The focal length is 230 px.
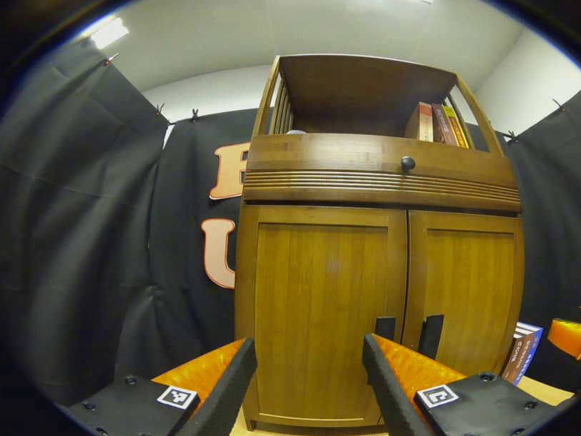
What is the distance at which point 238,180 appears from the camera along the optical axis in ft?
3.09

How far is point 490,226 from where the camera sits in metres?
0.30

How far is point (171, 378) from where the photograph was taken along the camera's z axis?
7.3 centimetres

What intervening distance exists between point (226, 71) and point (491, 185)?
215.5 cm

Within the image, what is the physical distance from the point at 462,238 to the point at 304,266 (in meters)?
0.29

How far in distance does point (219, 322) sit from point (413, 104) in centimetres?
127.3

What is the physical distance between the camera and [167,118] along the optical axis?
120.4 cm

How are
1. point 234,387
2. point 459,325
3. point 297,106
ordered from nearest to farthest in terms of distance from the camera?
point 234,387, point 459,325, point 297,106

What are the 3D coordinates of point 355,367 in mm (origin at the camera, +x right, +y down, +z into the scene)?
(103, 275, 287)

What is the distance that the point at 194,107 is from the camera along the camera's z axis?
1.26 m

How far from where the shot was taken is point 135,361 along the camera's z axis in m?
0.57

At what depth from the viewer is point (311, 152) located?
15.49 inches

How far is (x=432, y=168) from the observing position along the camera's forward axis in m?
0.35

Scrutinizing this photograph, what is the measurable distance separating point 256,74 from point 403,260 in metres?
1.85

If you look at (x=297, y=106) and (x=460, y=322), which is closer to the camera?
(x=460, y=322)

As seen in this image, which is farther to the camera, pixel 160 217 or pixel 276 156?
pixel 160 217

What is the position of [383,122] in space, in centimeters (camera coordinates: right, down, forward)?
(36.3, -44.8, 79.6)

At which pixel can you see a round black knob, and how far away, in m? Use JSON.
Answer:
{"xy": [407, 163], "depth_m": 0.342}
